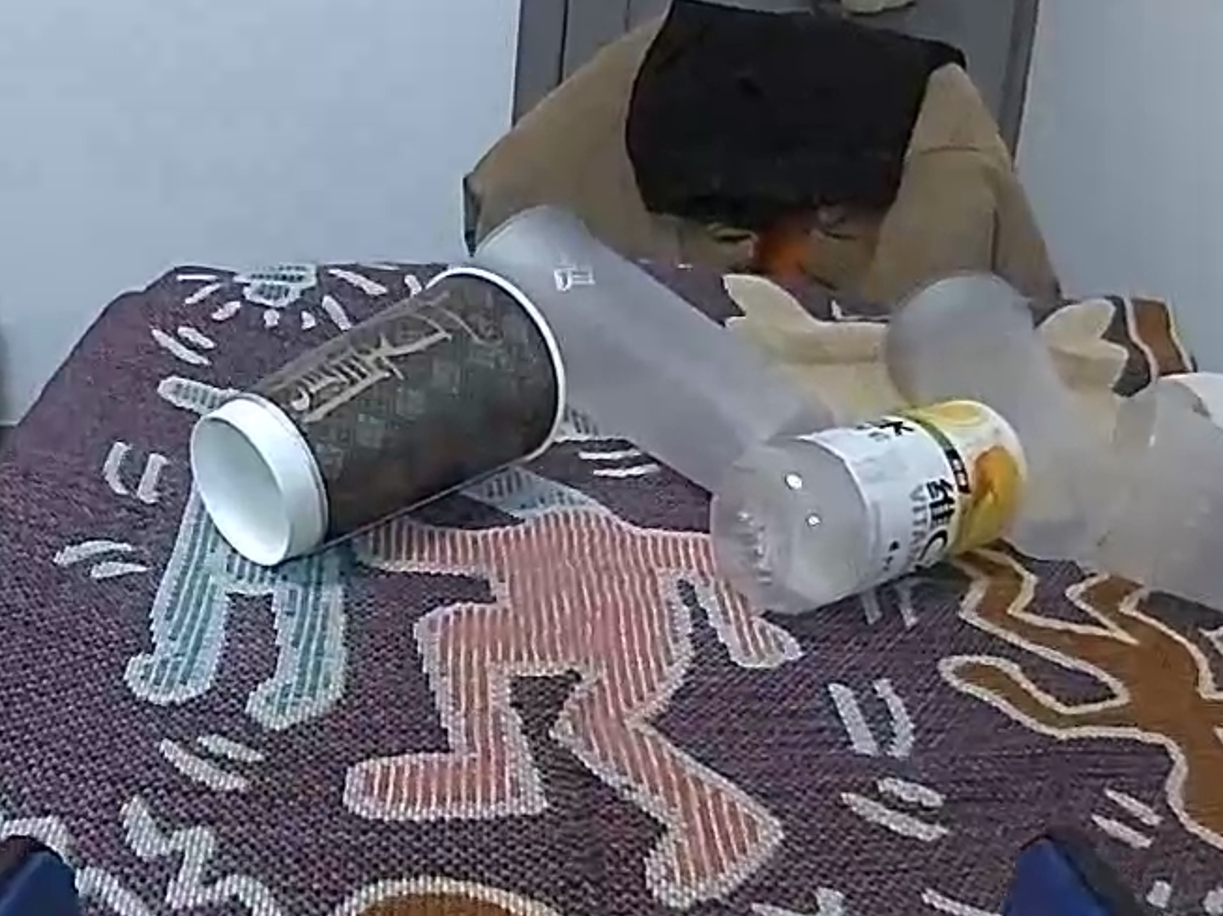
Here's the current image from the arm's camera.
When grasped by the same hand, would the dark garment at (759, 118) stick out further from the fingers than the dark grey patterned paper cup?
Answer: yes
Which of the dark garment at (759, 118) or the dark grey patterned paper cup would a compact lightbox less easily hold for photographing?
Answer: the dark garment
